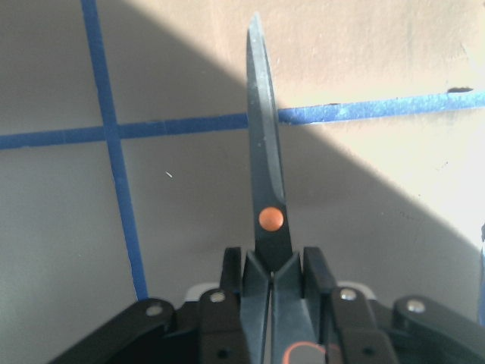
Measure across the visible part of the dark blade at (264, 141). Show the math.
True size ~ 1.2 cm
Opposite edges: (250, 143), (278, 141)
Size in pixels = sqrt((278 - 250)**2 + (143 - 141)**2) = 28 px
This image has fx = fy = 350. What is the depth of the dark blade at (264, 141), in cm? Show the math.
Depth = focal length * true size / size in pixels = 350 * 1.2 / 28 = 15.0 cm
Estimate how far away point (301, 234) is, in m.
0.220
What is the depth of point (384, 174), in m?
0.211
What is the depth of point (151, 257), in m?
0.235
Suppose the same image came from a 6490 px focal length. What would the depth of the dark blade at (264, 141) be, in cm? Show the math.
Depth = focal length * true size / size in pixels = 6490 * 1.2 / 28 = 278.1 cm
